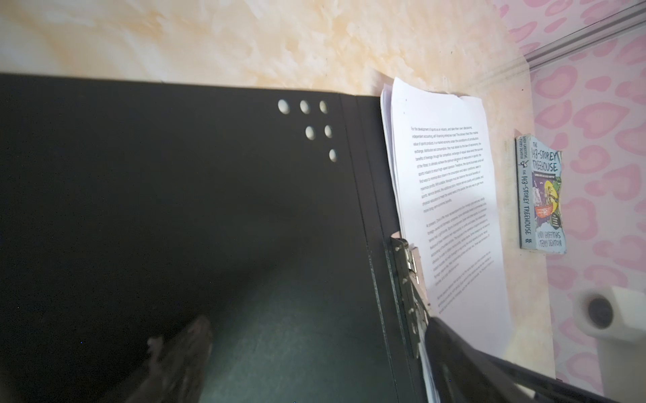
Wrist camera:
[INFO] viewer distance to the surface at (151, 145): 9.3 cm.
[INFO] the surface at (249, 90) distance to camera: 11.9 cm.
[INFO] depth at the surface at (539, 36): 51.8 cm.
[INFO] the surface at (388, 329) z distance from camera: 17.1 cm.
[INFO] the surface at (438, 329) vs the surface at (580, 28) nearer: The surface at (438, 329).
